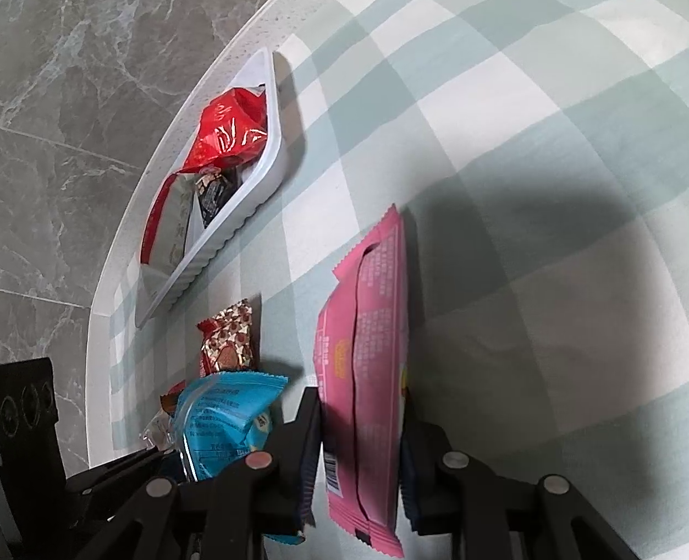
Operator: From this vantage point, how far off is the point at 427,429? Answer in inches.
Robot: about 3.6 in
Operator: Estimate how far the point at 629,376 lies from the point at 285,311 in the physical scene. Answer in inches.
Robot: about 6.7 in
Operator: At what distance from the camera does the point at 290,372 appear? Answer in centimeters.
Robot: about 17.2 cm
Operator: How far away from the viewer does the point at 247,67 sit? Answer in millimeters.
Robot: about 286 mm
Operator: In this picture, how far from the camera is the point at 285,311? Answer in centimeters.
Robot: about 18.7 cm
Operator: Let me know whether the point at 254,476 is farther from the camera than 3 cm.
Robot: yes
